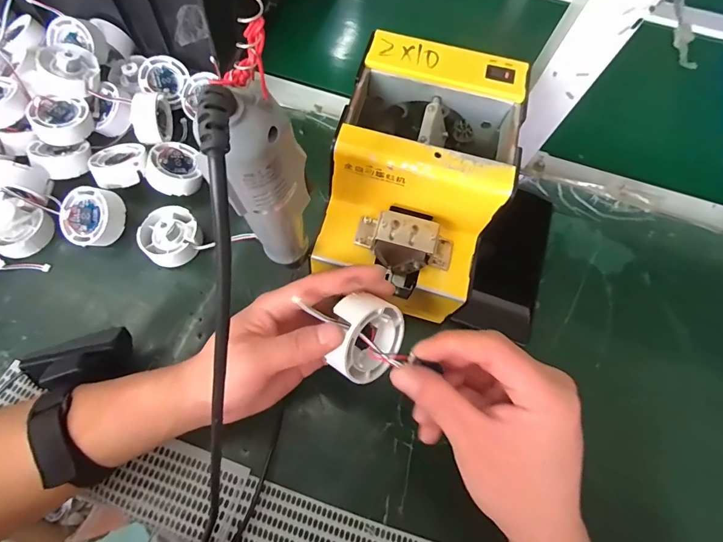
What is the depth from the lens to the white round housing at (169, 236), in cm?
38.8
